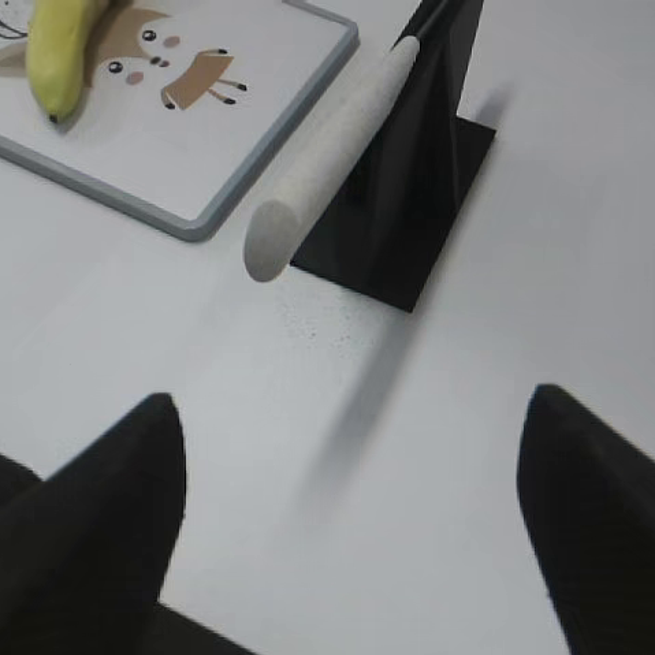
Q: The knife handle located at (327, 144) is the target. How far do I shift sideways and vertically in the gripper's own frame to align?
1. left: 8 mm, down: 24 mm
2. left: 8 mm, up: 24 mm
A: 2.
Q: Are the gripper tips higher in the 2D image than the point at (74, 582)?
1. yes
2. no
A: 1.
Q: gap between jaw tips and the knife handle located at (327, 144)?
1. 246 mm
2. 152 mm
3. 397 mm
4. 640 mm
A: 2.
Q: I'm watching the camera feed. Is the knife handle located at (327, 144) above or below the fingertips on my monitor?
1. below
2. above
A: 2.
